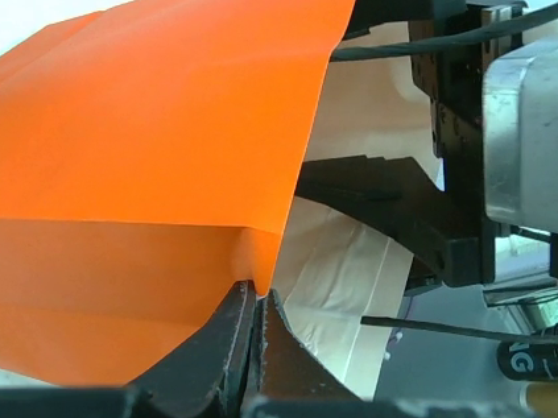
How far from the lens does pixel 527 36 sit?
0.166 m

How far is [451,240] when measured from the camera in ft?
0.625

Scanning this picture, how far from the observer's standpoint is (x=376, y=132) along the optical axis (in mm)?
309

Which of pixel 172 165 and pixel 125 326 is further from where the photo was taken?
pixel 125 326

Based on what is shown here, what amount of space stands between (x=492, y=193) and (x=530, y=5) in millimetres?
621

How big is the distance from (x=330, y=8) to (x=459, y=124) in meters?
0.064

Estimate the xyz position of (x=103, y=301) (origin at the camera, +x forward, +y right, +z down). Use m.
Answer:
(0.199, -0.068, 0.036)

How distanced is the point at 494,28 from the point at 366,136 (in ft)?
0.475

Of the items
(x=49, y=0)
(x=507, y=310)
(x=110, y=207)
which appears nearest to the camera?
(x=110, y=207)

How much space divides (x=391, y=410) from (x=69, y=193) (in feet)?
0.569

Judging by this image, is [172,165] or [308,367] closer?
[308,367]

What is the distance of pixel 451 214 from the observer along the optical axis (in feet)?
0.690

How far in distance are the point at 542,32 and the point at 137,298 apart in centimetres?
16.2

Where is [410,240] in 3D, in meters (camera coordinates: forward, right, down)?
(0.218, 0.055, 0.013)

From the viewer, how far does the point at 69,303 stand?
211mm

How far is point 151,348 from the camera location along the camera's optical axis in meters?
0.206

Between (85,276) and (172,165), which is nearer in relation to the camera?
(172,165)

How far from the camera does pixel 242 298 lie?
12.6cm

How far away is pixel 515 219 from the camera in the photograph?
0.133 metres

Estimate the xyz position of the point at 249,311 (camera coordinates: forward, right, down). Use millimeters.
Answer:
(117, -7, 23)

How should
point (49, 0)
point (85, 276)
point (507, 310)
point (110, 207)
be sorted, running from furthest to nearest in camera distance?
point (507, 310)
point (49, 0)
point (85, 276)
point (110, 207)

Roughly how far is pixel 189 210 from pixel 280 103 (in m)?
0.046

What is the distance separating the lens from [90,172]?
187 millimetres
